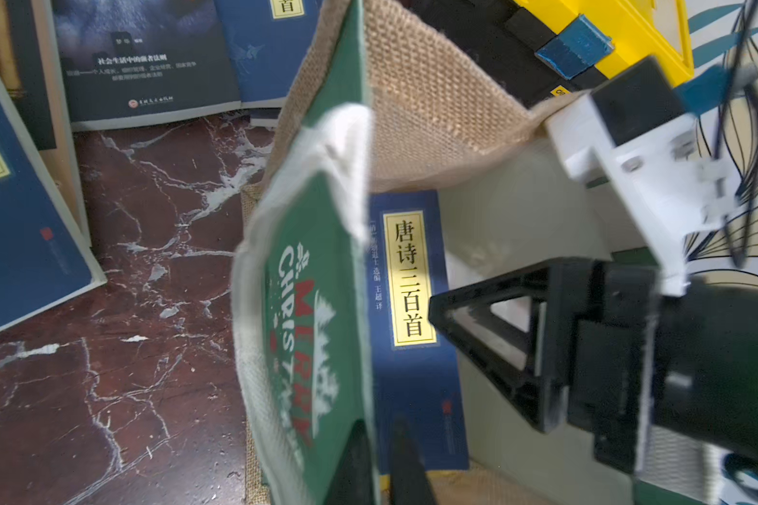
[request] Should the hand be moved left or right to match up with the navy book @ (410, 271)? Return JSON.
[reply] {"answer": "right"}
[request] How far to go forward till I'm level with the navy book @ (410, 271)? Answer in centimeters. Return JSON.
[reply] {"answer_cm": 14.6}
